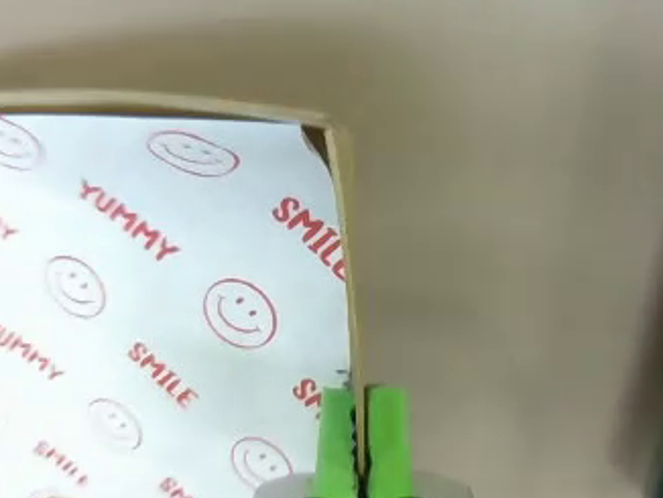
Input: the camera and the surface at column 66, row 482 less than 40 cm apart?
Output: Yes.
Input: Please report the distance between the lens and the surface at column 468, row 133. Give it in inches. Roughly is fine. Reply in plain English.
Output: The camera sees the surface at column 468, row 133 at a depth of 8 in.
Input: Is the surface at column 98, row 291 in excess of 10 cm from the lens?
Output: Yes.
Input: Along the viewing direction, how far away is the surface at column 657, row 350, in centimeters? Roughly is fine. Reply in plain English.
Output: The range from the camera to the surface at column 657, row 350 is 22 cm.
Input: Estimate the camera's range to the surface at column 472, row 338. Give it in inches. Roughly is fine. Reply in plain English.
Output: Measured from the camera, the surface at column 472, row 338 is 9 in away.
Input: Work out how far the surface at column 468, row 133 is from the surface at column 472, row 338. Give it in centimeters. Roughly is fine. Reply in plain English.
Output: distance from the surface at column 468, row 133 to the surface at column 472, row 338 is roughly 7 cm
